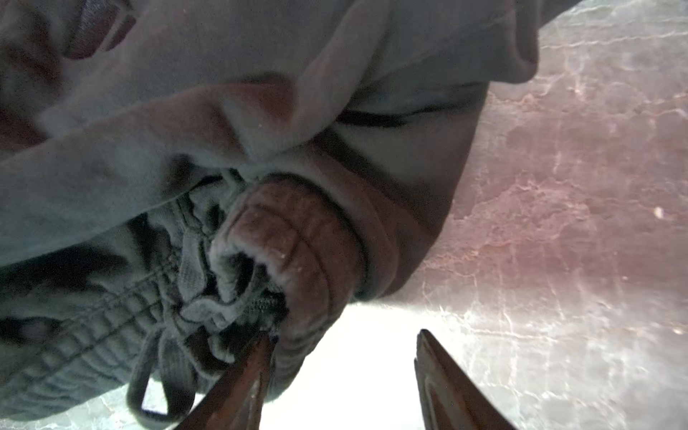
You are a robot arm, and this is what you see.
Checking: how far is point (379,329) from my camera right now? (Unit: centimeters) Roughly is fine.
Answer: 15 centimeters.
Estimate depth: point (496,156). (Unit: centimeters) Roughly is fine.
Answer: 14 centimeters.
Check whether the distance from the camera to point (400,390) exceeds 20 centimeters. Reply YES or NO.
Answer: NO.
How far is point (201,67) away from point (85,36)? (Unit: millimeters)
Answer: 97 millimeters.
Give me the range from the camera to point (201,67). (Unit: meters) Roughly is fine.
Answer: 0.10 meters.
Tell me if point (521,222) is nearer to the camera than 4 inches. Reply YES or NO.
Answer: NO.
